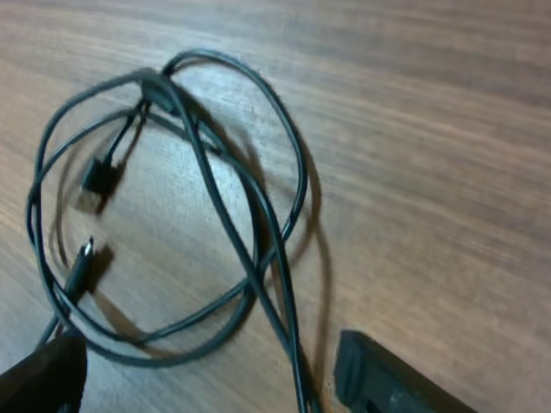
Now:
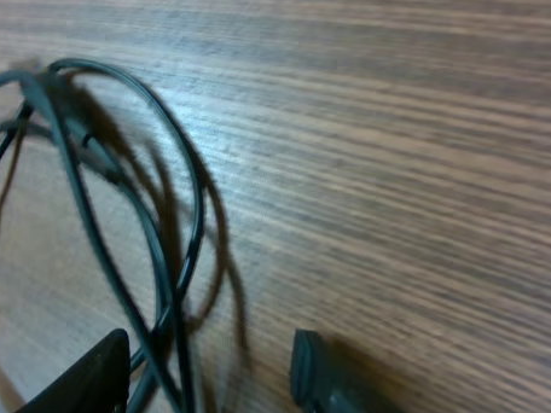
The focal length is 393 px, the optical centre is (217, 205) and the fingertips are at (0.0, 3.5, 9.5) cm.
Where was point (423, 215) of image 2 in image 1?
[481, 188]
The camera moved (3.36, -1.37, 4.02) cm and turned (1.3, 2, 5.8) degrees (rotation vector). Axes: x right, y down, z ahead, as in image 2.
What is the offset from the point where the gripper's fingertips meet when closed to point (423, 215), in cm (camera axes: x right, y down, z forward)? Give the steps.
Same point in image 1: (481, 188)
Lens distortion: small
With the camera's turn undone = (481, 188) rotated by (-1.3, -2, -5.8) degrees = (459, 172)
Disparity in y = 172 - 215 = -43 px
Pixels from centre = 172 - 205 = -33 px
Depth = (focal length * move down - pixels from centre * move ahead) / disparity = (393 * (-1.37) - (-33) * 4.02) / (-43) = (-538.41 - (-132.66)) / (-43) = -405.75 / (-43) = 9.4 cm
Right of the camera = (x - centre x) * depth / focal length = (423 - 217) * 9.4 / 393 = 4.9 cm
Down from the camera = (y - centre y) * depth / focal length = (215 - 205) * 9.4 / 393 = 0.2 cm
Offset = (right, down, depth) - fingertips = (4.9, 0.2, 9.4) - (0.0, 3.5, 9.5) = (4.9, -3.3, -0.1) cm
Would the fingertips close on that exact spot? no
